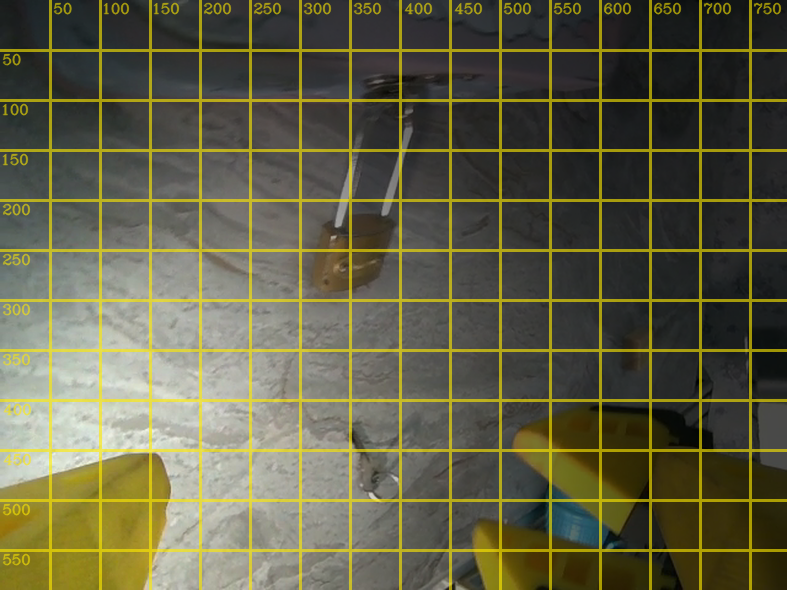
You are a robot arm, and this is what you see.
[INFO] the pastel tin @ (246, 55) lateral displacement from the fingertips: Left by 1.1 in.
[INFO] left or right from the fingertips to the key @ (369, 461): Left.
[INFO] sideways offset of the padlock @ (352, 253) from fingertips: Left by 0.7 in.
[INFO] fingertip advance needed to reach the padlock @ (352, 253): 3.8 in.
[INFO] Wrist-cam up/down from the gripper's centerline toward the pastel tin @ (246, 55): Up.
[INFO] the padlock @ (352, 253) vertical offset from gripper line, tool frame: Up by 0.3 in.
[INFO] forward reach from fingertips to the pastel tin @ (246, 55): 0.9 in.
